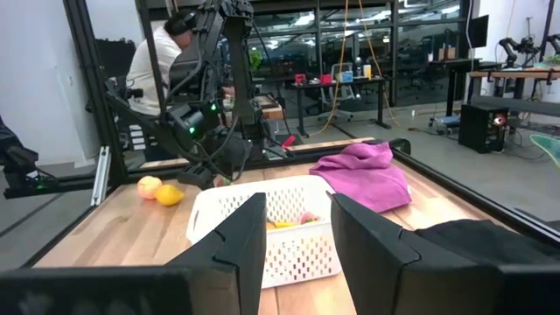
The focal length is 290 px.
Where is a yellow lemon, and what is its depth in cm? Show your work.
Pixel: (168, 195)
Opposite edges: (157, 188), (178, 202)
Apparent span = sqrt((178 - 157)^2 + (202 - 188)^2) = 25 px
True span ≈ 5.2 cm
Distance = focal length * true span / apparent span = 290 * 5.2 / 25 = 60.3 cm
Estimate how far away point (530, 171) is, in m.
2.583
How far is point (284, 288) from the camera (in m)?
0.348
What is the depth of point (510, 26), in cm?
340.1
